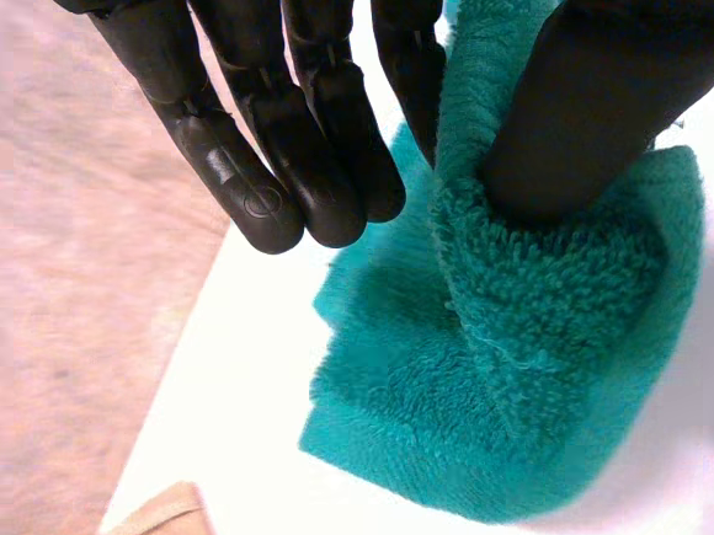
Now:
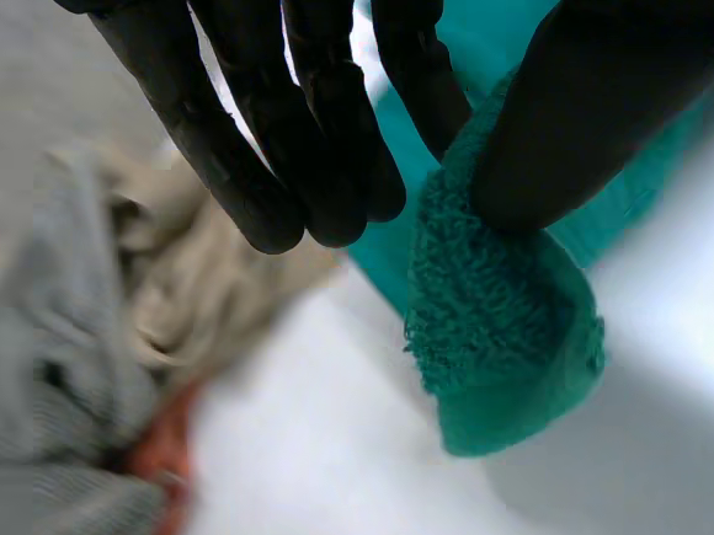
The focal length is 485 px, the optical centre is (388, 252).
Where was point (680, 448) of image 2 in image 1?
out of view
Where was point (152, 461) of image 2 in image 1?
out of view
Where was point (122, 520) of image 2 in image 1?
out of view
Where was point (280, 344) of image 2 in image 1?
out of view
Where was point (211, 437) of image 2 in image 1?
out of view
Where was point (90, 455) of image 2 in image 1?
out of view
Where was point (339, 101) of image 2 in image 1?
moved
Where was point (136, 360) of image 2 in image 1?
out of view
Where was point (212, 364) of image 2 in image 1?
out of view
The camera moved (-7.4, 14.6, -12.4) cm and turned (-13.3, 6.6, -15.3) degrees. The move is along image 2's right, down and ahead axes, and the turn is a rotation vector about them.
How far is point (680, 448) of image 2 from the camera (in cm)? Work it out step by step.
Match in image 1: out of view, so can't triangulate
Estimated depth ~ 17.3 cm
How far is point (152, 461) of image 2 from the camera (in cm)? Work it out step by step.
Match in image 1: out of view, so can't triangulate
Estimated depth ~ 28.7 cm
